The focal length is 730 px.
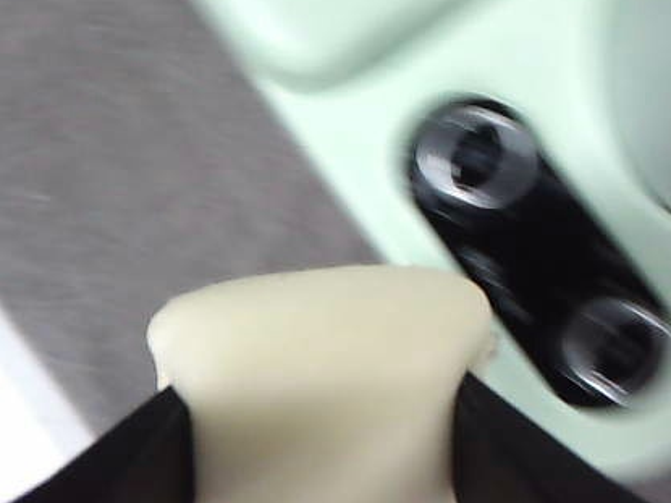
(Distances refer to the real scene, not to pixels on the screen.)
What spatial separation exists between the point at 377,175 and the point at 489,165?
41mm

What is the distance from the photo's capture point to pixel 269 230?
0.319 meters

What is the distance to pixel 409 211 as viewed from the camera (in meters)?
0.265

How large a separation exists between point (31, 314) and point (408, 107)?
18.6 cm

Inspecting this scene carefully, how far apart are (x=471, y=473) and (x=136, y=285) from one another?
23.8 cm

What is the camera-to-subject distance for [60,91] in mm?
318

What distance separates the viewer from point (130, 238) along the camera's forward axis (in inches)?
12.53

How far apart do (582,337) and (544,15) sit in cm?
11.7

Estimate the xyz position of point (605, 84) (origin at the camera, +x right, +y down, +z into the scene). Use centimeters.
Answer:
(9.6, -5.9, 26.0)

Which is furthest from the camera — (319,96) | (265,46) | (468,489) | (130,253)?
(130,253)

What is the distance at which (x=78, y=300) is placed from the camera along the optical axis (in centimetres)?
31.8

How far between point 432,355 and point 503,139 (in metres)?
0.151

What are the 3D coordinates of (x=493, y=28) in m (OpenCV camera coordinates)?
(0.058, -0.082, 0.265)

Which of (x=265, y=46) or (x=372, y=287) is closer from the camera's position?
(x=372, y=287)

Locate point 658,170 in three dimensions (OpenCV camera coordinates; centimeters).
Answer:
(10.9, -2.7, 24.8)

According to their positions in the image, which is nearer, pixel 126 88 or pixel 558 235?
pixel 558 235

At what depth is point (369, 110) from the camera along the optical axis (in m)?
0.264

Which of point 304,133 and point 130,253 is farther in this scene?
point 130,253

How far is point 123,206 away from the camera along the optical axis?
318 millimetres

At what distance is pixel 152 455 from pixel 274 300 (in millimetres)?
30

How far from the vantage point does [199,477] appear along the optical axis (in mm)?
110

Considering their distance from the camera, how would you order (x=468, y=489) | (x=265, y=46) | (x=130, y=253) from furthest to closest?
1. (x=130, y=253)
2. (x=265, y=46)
3. (x=468, y=489)

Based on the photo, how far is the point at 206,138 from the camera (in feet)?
1.046
